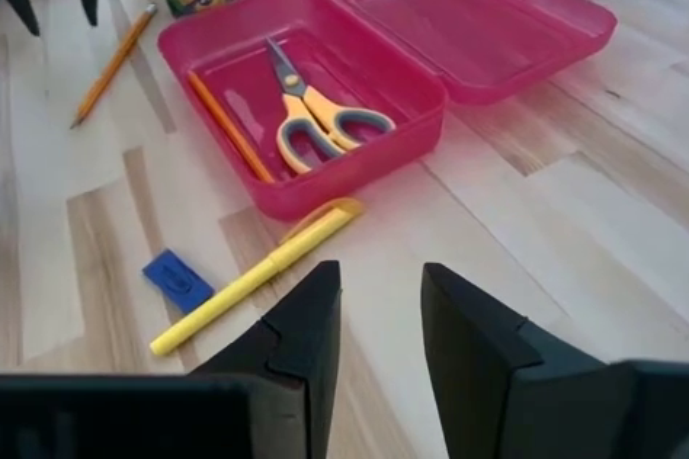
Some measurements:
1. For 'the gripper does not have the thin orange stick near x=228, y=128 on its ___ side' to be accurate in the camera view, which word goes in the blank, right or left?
right
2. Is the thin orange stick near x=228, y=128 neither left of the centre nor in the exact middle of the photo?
no
